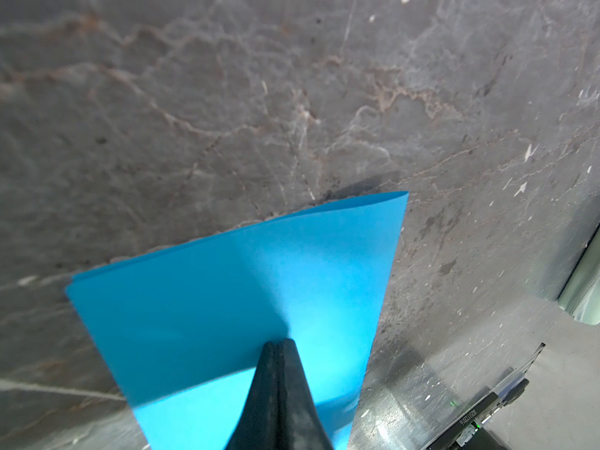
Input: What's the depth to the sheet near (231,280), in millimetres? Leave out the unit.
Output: 71
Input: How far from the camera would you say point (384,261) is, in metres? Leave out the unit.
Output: 0.104
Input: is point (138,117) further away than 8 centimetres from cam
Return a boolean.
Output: False
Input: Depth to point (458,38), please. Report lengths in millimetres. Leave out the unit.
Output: 80
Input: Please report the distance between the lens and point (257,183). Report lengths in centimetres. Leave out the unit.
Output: 6.4
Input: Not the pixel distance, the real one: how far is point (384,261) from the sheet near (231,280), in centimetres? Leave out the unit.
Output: 6.2
